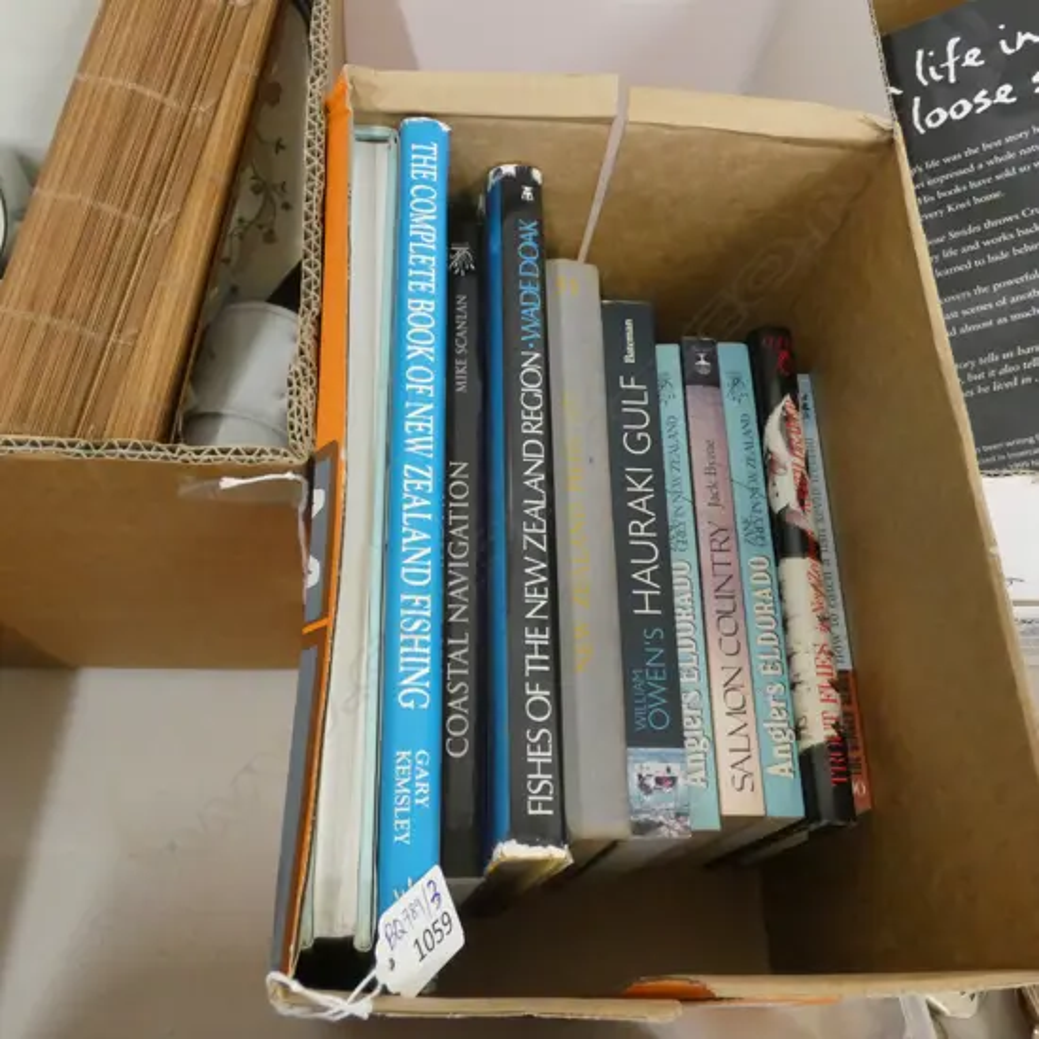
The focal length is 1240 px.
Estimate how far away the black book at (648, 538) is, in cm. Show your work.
Opposite edges: (624, 301), (659, 837)
True size: about 24.4 cm
Size in pixels = sqrt((659 - 624)^2 + (837 - 301)^2) = 537 px
Depth = focal length * true size / size in pixels = 1240 * 24.4 / 537 = 56.3 cm
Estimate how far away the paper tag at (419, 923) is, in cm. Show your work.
Opposite edges: (452, 900), (375, 978)
True size: about 3.0 cm
Size in pixels = sqrt((452 - 375)^2 + (978 - 900)^2) = 110 px
Depth = focal length * true size / size in pixels = 1240 * 3.0 / 110 = 33.8 cm
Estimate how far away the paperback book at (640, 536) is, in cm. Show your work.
Opposite edges: (627, 302), (660, 835)
True size: about 24.3 cm
Size in pixels = sqrt((660 - 627)^2 + (835 - 302)^2) = 534 px
Depth = focal length * true size / size in pixels = 1240 * 24.3 / 534 = 56.4 cm
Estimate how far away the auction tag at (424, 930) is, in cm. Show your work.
Opposite edges: (375, 978), (453, 900)
True size: about 3.0 cm
Size in pixels = sqrt((453 - 375)^2 + (978 - 900)^2) = 110 px
Depth = focal length * true size / size in pixels = 1240 * 3.0 / 110 = 33.8 cm
